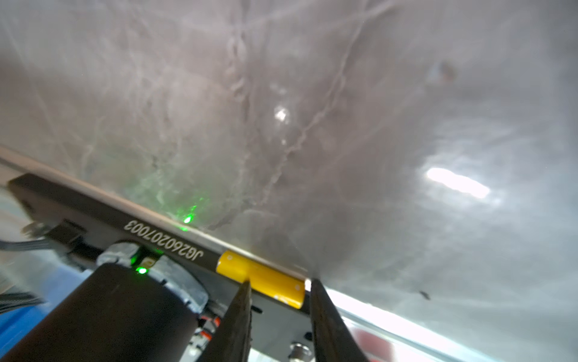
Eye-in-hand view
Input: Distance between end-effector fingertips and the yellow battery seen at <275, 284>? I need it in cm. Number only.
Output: 0.5
